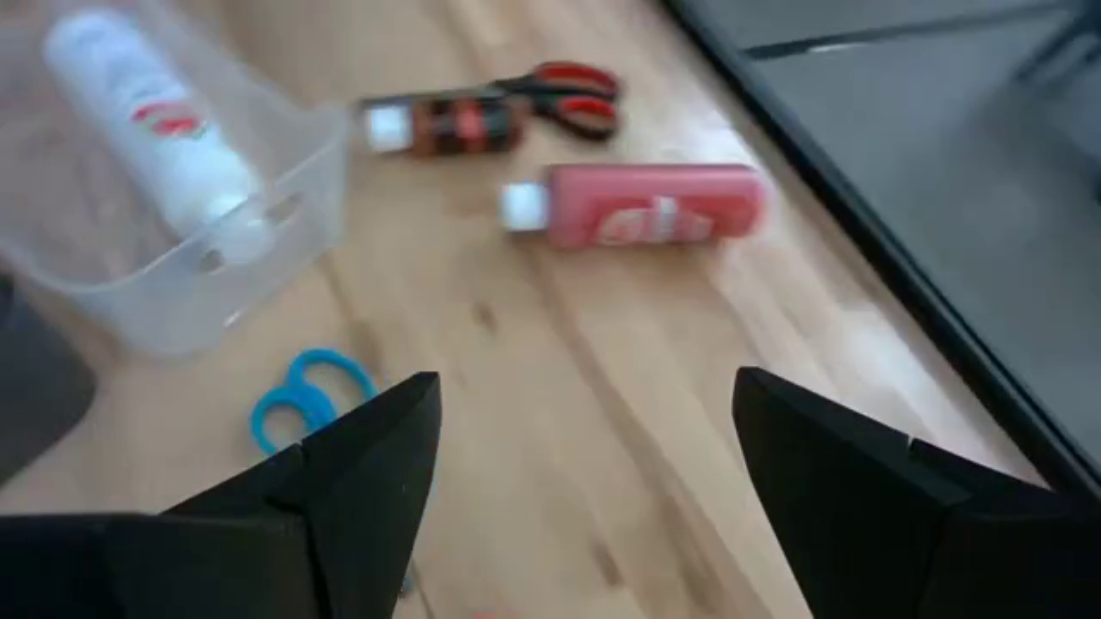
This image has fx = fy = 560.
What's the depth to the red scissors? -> 41.6 cm
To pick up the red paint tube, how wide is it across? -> 4.7 cm
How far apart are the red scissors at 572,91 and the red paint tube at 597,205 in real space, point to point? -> 13.9 cm
